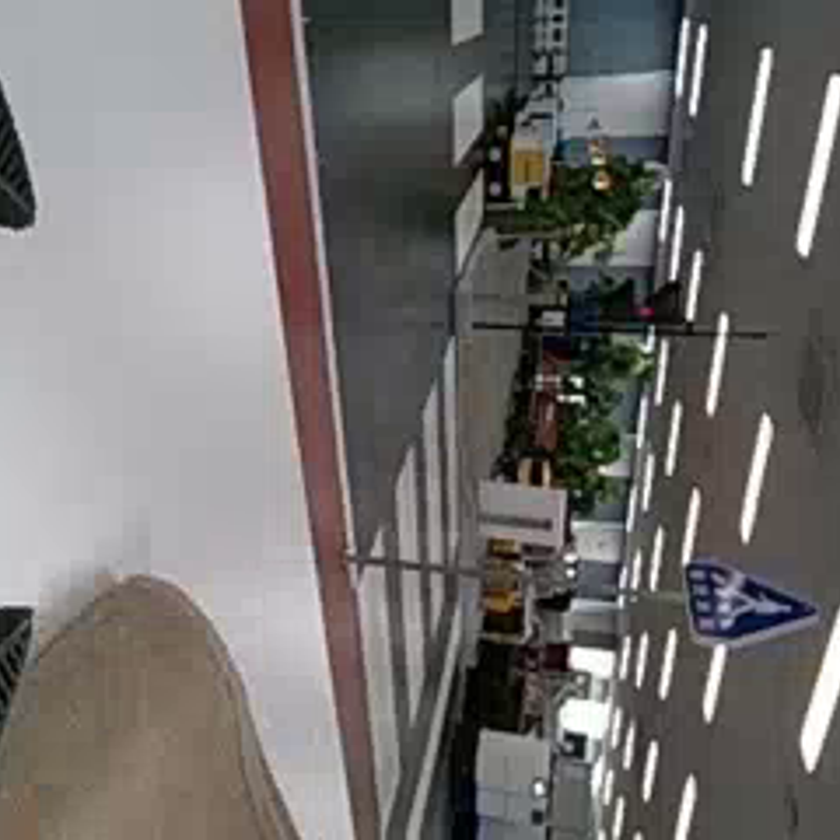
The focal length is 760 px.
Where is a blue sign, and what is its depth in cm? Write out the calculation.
Position in the image: (743, 610)
Edge pixels: (691, 603), (810, 603)
Apparent span = 810 − 691 = 119 px
Real span ≈ 46.6 cm
Depth = focal length × real span / apparent span = 760 × 46.6 / 119 = 297.6 cm
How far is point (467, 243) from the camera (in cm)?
750.6
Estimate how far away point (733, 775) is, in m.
6.708
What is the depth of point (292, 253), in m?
2.829
